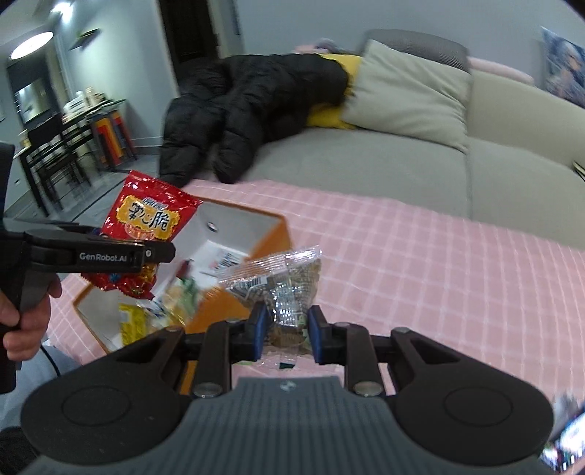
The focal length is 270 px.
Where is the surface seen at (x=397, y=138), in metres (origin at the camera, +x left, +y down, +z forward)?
(-0.361, -0.362, 0.809)

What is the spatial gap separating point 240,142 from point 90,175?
281.0 cm

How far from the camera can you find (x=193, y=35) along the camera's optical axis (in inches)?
129.14

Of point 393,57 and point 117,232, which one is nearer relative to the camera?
point 117,232

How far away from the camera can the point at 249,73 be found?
2.704 ft

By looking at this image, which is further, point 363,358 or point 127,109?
point 127,109

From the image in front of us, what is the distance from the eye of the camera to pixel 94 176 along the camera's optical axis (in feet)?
7.895

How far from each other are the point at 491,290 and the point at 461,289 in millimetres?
59

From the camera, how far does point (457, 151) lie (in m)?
0.737

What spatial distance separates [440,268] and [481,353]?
17.0cm

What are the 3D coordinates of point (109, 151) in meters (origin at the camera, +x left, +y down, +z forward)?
(1.800, -0.958, 2.186)

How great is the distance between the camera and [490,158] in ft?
2.251

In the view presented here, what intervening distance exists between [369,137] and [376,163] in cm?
18.2

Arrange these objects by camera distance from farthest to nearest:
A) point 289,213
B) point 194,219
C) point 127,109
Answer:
point 127,109
point 289,213
point 194,219

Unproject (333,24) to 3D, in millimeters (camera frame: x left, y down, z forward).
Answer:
(-229, -1134, 1038)

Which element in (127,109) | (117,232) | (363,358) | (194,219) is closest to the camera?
(363,358)

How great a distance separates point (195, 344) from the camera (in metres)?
0.087

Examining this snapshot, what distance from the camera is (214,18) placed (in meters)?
2.089

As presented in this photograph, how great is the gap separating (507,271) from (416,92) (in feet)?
2.324

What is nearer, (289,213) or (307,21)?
(289,213)

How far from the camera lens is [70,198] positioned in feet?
7.047

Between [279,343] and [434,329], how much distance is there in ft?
1.010

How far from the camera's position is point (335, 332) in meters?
0.100
